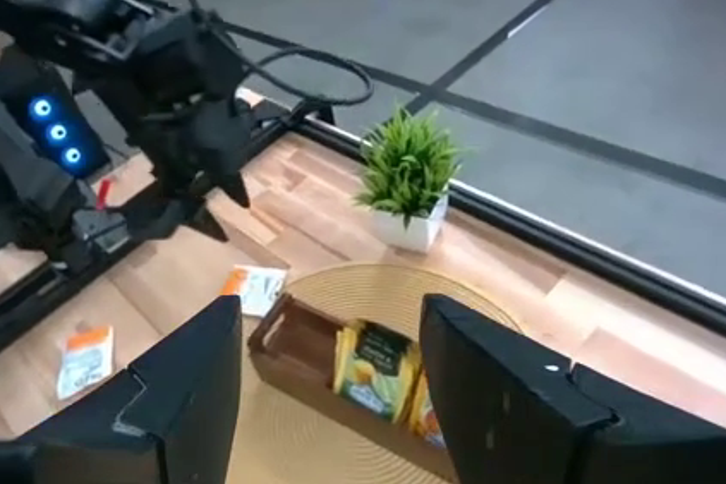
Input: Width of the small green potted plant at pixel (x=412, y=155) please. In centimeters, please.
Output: 8.6
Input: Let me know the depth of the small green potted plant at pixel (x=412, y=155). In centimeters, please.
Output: 56.2
